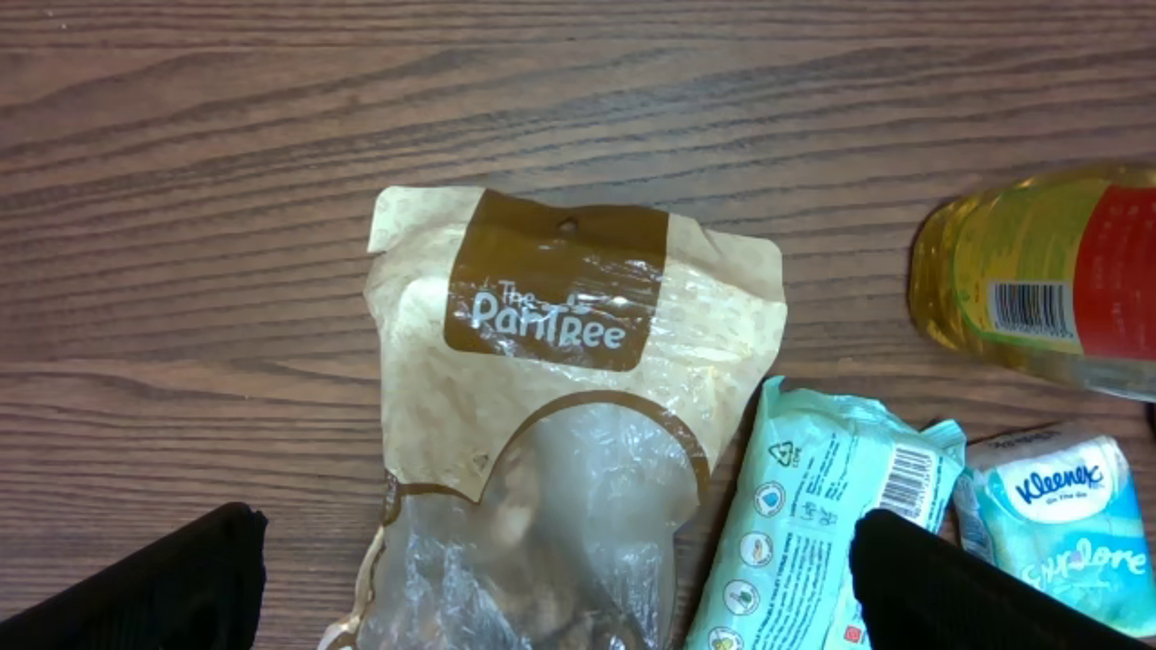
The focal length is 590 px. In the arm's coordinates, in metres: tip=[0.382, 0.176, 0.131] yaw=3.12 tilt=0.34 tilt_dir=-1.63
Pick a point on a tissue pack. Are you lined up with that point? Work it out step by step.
Tissue pack: at (1059, 515)
Going straight down, the gripper lands at: (570, 393)
Offset right in the picture: about 0.172 m
Offset up in the picture: about -0.042 m
Picture right, in the arm's axes = (cos(yaw), sin(yaw)) = (cos(3.12), sin(3.12)) = (-1.000, 0.022)
Picture up, in the arm's axes = (-sin(yaw), cos(yaw)) = (-0.022, -1.000)
Move = offset right * picture right + offset up * picture up = 0.172 * (-1.000, 0.022) + (-0.042) * (-0.022, -1.000) = (-0.171, 0.046) m
New position = tip + move = (0.382, 0.176) + (-0.171, 0.046) = (0.211, 0.222) m
Distance to move = sqrt((-0.171)^2 + 0.046^2) = 0.177 m
Lined up (within 0.02 m)? 0.177 >= 0.02, so no
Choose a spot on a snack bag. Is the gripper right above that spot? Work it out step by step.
Snack bag: at (562, 362)
Going straight down, the gripper lands at: (570, 393)
Offset right in the picture: about -0.003 m
Offset up in the picture: about 0.012 m
Picture right, in the arm's axes = (cos(yaw), sin(yaw)) = (cos(3.12), sin(3.12)) = (-1.000, 0.022)
Picture up, in the arm's axes = (-sin(yaw), cos(yaw)) = (-0.022, -1.000)
Move = offset right * picture right + offset up * picture up = -0.003 * (-1.000, 0.022) + 0.012 * (-0.022, -1.000) = (0.003, -0.012) m
New position = tip + move = (0.382, 0.176) + (0.003, -0.012) = (0.385, 0.164) m
Distance to move = sqrt(0.003^2 + (-0.012)^2) = 0.012 m
Lined up (within 0.02 m)? 0.012 < 0.02, so yes
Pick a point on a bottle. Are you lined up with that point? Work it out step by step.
Bottle: at (1037, 280)
Going straight down, the gripper lands at: (570, 393)
Offset right in the picture: about 0.130 m
Offset up in the picture: about 0.041 m
Picture right, in the arm's axes = (cos(yaw), sin(yaw)) = (cos(3.12), sin(3.12)) = (-1.000, 0.022)
Picture up, in the arm's axes = (-sin(yaw), cos(yaw)) = (-0.022, -1.000)
Move = offset right * picture right + offset up * picture up = 0.130 * (-1.000, 0.022) + 0.041 * (-0.022, -1.000) = (-0.131, -0.038) m
New position = tip + move = (0.382, 0.176) + (-0.131, -0.038) = (0.251, 0.138) m
Distance to move = sqrt((-0.131)^2 + (-0.038)^2) = 0.136 m
Lined up (within 0.02 m)? 0.136 >= 0.02, so no
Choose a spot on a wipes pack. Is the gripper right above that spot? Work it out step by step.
Wipes pack: at (822, 524)
Going straight down, the gripper lands at: (570, 393)
Offset right in the picture: about 0.091 m
Offset up in the picture: about -0.049 m
Picture right, in the arm's axes = (cos(yaw), sin(yaw)) = (cos(3.12), sin(3.12)) = (-1.000, 0.022)
Picture up, in the arm's axes = (-sin(yaw), cos(yaw)) = (-0.022, -1.000)
Move = offset right * picture right + offset up * picture up = 0.091 * (-1.000, 0.022) + (-0.049) * (-0.022, -1.000) = (-0.090, 0.051) m
New position = tip + move = (0.382, 0.176) + (-0.090, 0.051) = (0.292, 0.227) m
Distance to move = sqrt((-0.090)^2 + 0.051^2) = 0.103 m
Lined up (within 0.02 m)? 0.103 >= 0.02, so no
